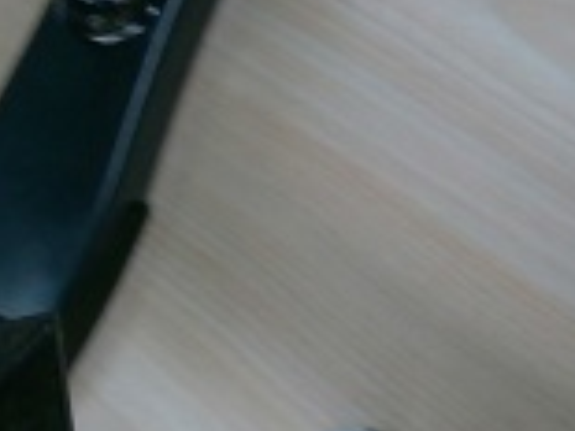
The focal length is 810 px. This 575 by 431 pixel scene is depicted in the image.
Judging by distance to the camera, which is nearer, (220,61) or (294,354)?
(294,354)

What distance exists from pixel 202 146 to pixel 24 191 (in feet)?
0.145

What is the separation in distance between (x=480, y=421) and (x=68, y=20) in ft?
0.465

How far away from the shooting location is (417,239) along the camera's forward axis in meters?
0.183

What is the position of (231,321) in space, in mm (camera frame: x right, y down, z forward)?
(-13, 25, 193)

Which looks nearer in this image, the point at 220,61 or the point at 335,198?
the point at 335,198

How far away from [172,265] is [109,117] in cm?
3.9

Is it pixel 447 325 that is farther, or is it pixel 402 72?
pixel 402 72

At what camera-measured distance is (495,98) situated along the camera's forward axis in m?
0.188

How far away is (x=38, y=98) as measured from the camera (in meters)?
0.214

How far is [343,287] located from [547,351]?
49 millimetres

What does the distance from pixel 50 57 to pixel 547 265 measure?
0.441 feet

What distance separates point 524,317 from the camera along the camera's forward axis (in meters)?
0.169

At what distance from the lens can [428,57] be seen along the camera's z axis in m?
0.198

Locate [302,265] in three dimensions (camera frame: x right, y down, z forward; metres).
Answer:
(0.004, 0.012, 0.191)

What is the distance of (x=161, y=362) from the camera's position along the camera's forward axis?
19.6cm

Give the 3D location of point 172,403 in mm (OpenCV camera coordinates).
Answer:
(-27, 44, 192)

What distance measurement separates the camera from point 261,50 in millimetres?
216

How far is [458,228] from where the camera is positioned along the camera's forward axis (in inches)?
7.11

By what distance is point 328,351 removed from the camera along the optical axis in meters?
0.182

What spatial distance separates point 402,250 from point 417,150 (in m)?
0.025
